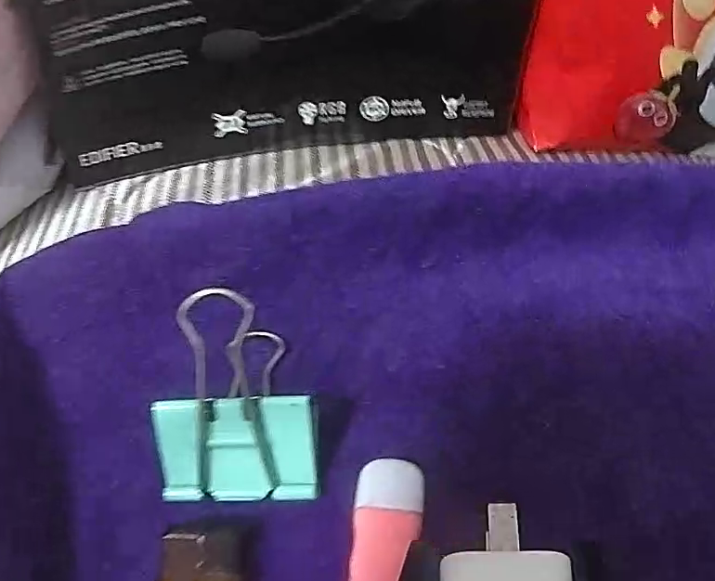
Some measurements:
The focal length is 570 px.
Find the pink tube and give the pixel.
(378, 548)
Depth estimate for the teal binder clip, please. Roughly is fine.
Maybe 14 cm.
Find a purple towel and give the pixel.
(557, 287)
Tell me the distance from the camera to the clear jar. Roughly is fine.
I can't find the clear jar in this picture.
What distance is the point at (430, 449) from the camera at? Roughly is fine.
The depth is 15 cm.
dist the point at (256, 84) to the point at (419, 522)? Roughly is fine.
Estimated: 19 cm.
